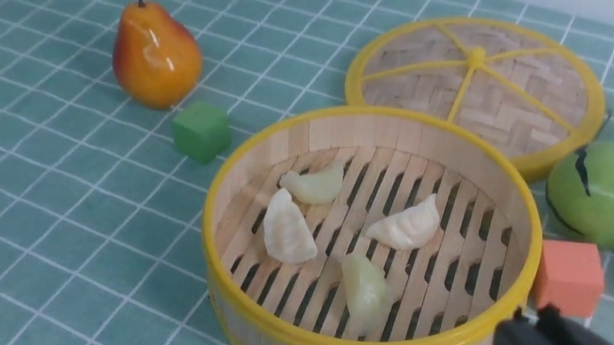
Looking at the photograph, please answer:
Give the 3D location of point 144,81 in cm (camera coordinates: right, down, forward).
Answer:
(-14.0, -7.9, 60.0)

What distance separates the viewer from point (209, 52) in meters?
0.724

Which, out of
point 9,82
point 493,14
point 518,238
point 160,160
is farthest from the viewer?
point 493,14

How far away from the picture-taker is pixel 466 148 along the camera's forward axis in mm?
533

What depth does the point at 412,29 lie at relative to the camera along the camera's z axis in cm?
70.6

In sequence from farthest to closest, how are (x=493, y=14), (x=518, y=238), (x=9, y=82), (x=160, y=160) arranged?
(x=493, y=14), (x=9, y=82), (x=160, y=160), (x=518, y=238)

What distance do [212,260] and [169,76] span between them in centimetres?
22.2

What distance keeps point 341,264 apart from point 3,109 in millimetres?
372

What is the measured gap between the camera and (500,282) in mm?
469

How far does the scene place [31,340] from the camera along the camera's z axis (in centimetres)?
47.0

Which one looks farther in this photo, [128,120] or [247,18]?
[247,18]

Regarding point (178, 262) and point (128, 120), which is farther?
point (128, 120)

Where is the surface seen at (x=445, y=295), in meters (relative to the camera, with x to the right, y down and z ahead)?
(0.091, 0.082, 0.469)

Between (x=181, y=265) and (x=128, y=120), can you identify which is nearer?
(x=181, y=265)

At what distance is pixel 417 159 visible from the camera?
564 mm

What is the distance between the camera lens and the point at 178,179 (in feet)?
1.896

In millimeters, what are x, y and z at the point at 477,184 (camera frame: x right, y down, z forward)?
(127, 9, 536)

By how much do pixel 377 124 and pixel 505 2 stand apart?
0.312 m

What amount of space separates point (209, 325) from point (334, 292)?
90 millimetres

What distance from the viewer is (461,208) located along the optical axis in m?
0.528

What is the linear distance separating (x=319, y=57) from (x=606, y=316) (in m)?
0.363

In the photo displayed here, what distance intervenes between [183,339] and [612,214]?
0.996 ft

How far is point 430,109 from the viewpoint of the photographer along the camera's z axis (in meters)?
0.598
